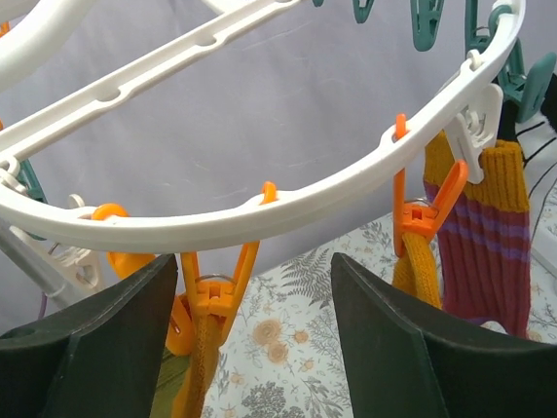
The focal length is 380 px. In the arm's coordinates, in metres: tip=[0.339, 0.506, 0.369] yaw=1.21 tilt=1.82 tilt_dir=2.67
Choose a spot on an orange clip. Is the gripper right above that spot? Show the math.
Orange clip: at (422, 219)
Where the gripper would land: below the picture
Offset right in the picture ≈ 0.070 m
Offset up in the picture ≈ 0.030 m
Picture right, in the arm's axes = (cos(yaw), sin(yaw)) = (cos(1.21), sin(1.21)) = (0.353, 0.936)
Picture up, in the arm's axes = (-sin(yaw), cos(yaw)) = (-0.936, 0.353)
Move = offset right * picture right + offset up * picture up = 0.070 * (0.353, 0.936) + 0.030 * (-0.936, 0.353) = (-0.003, 0.076) m
New position = tip + move = (0.339, 0.506) + (-0.003, 0.076) = (0.336, 0.582) m
Length of the move = sqrt((-0.003)^2 + 0.076^2) = 0.076 m
Lined up (within 0.02 m)? 0.076 >= 0.02, so no
